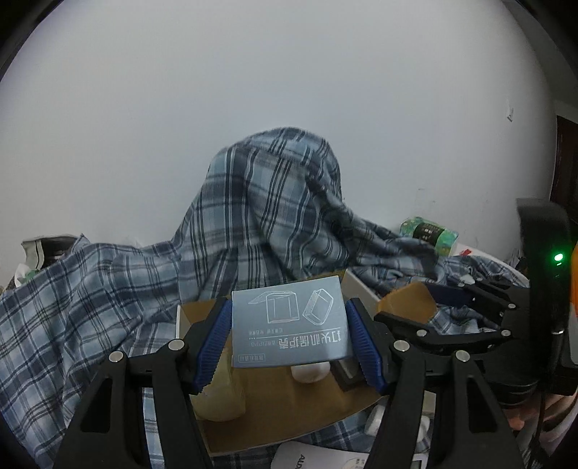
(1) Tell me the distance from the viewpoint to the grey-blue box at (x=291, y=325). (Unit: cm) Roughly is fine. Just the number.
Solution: 11
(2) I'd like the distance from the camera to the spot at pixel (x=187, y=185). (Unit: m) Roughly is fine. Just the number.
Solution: 0.35
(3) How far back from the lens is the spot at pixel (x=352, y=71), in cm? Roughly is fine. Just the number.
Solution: 33
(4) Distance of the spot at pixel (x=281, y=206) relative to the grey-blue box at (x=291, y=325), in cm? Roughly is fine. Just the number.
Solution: 17
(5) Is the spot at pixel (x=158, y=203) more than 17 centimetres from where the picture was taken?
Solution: yep
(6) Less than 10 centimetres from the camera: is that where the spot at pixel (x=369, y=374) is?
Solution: yep
